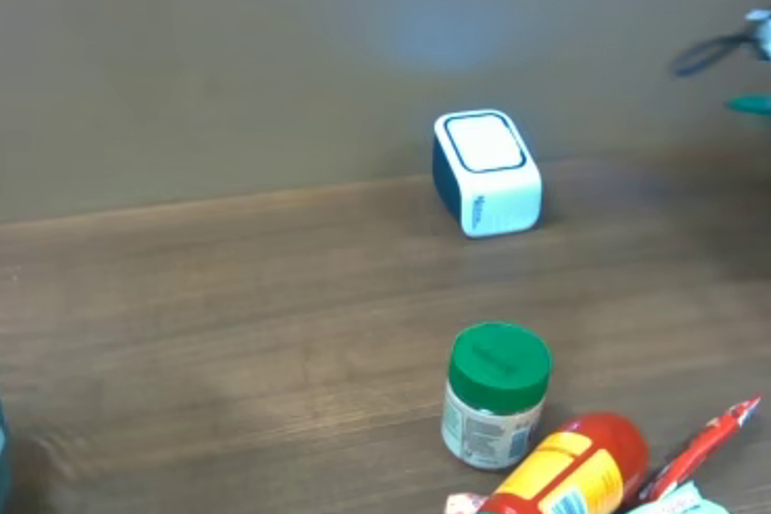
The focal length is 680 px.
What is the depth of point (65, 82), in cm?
66.7
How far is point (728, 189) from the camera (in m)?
0.791
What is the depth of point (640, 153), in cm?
85.5
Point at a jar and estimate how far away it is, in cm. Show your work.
Location: (500, 370)
Endpoints: (480, 466), (508, 324)
Apparent size = √((508 - 480)² + (466 - 324)²) = 145 px
Actual size ≈ 10.0 cm
Distance from the camera = focal length · actual size / apparent size = 680 · 10.0 / 145 = 46.9 cm
